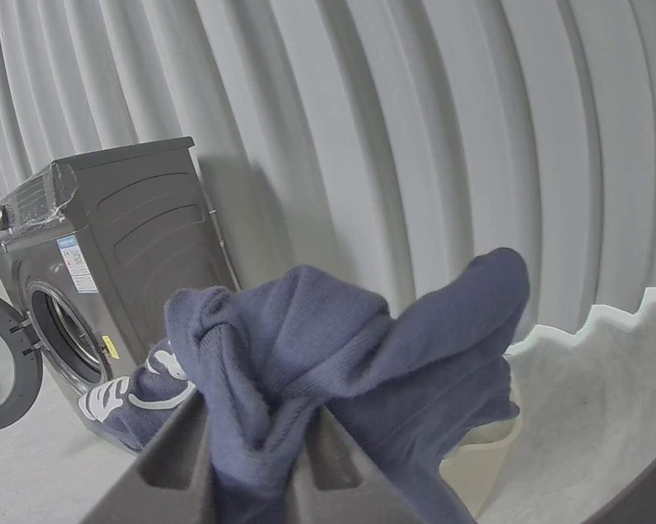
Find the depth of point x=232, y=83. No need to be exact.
roughly 30 inches

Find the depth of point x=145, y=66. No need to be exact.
roughly 29 inches

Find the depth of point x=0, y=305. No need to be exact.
roughly 21 inches

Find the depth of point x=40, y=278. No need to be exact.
roughly 20 inches

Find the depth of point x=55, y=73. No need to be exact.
roughly 29 inches

